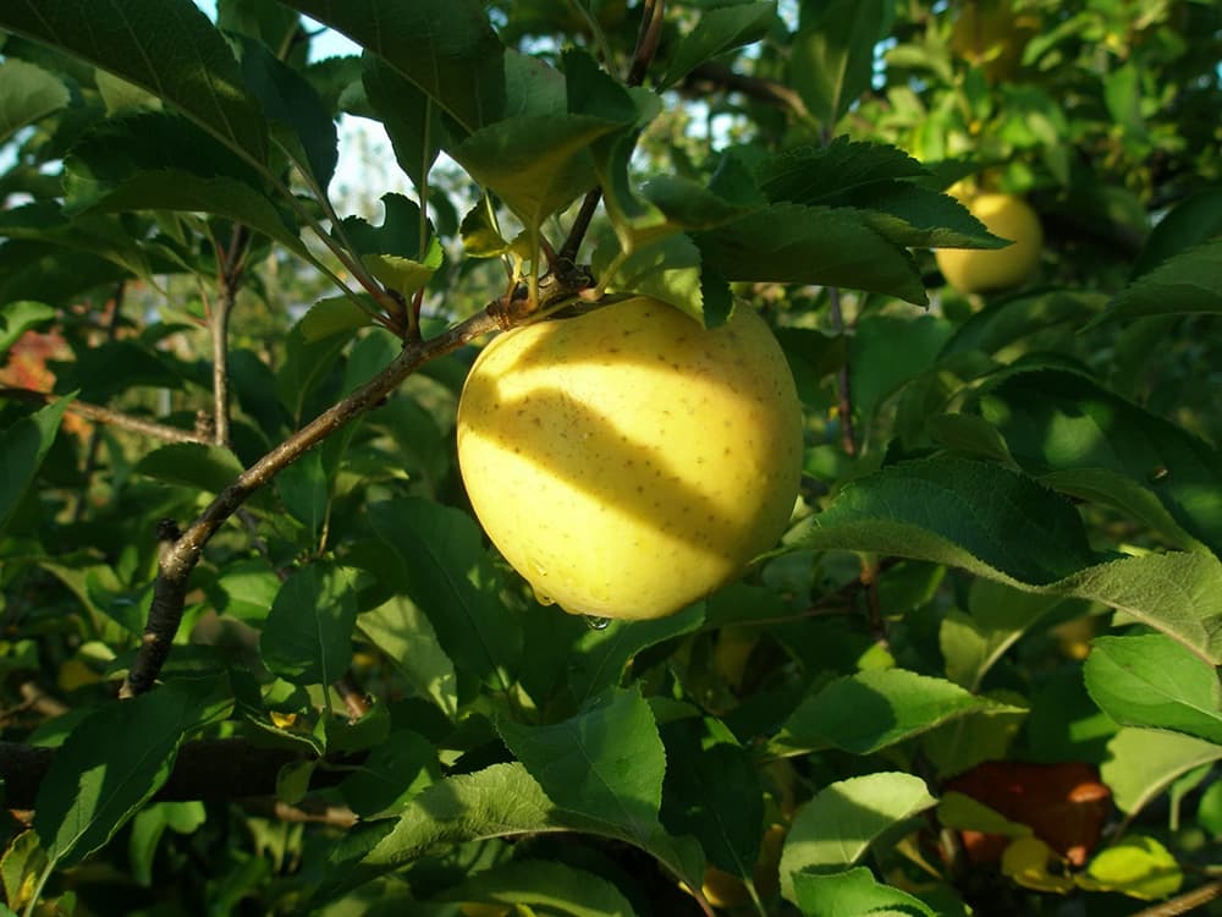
teleop here, will the yellow apple located at (632, 454) fit between the pads at 5cm open? Answer yes or no. No.
teleop here, will the second yellow apple in background located at (995, 259) fit between the pads at 10cm open? Answer yes or no. Yes.
